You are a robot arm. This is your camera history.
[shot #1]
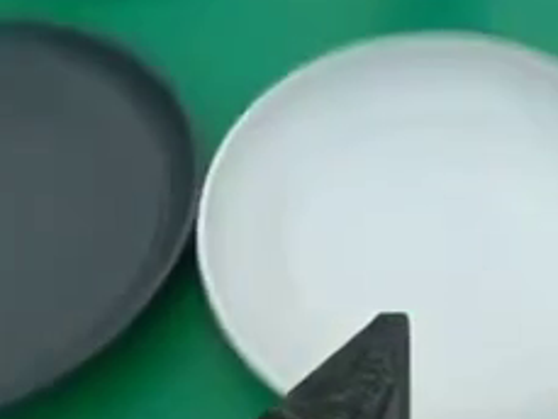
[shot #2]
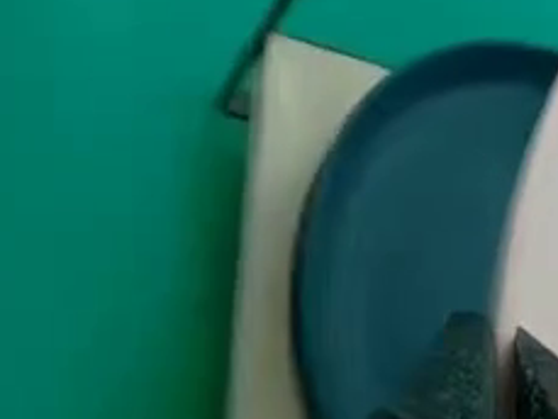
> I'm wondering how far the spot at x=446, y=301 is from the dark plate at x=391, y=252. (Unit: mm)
24
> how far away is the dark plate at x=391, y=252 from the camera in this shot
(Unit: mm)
243
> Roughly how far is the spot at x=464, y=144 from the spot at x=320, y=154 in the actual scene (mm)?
54
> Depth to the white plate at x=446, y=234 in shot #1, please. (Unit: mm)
319
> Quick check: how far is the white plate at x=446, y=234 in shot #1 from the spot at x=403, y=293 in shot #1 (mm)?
33
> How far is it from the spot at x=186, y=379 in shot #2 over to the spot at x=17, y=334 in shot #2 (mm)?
51
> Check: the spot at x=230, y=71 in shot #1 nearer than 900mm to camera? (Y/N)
Y
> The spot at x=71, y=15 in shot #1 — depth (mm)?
418
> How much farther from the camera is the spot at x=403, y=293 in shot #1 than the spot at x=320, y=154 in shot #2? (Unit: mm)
52
